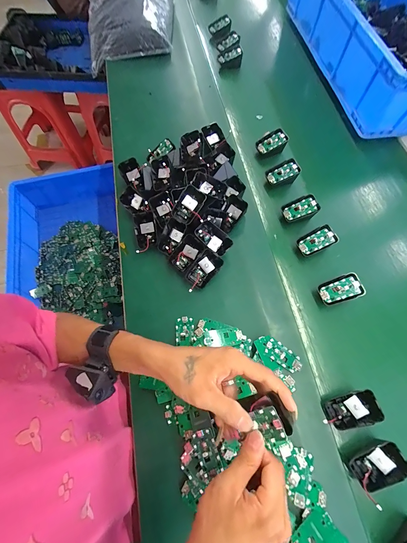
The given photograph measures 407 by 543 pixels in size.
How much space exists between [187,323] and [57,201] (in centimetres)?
86.7

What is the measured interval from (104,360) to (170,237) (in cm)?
26.1

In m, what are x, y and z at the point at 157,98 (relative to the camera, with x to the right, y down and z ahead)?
(-0.130, -0.484, 0.700)

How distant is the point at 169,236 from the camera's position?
0.492 meters

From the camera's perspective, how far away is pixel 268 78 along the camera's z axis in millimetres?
905

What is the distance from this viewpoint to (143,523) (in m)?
0.351

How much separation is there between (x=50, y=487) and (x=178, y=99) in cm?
83.3

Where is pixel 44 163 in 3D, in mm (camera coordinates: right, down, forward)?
(-923, -627, 1452)

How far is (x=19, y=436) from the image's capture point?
0.673ft

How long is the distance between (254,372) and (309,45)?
3.282 ft

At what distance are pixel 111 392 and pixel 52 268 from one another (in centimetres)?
73.4

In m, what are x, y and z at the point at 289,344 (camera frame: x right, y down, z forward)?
(0.145, 0.123, 0.422)

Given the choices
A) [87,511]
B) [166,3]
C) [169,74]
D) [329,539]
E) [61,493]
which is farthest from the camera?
[166,3]

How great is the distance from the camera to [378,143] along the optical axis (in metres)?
0.648

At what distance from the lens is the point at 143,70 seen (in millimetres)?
729

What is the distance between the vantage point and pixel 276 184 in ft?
1.871

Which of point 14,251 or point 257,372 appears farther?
point 14,251

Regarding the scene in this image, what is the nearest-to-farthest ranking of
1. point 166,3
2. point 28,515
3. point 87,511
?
point 28,515 < point 87,511 < point 166,3

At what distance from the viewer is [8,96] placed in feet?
3.808

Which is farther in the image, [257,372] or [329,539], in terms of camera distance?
[329,539]

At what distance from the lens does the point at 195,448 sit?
1.180 ft

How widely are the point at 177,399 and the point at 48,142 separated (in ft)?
6.414

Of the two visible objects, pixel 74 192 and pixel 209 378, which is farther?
pixel 74 192
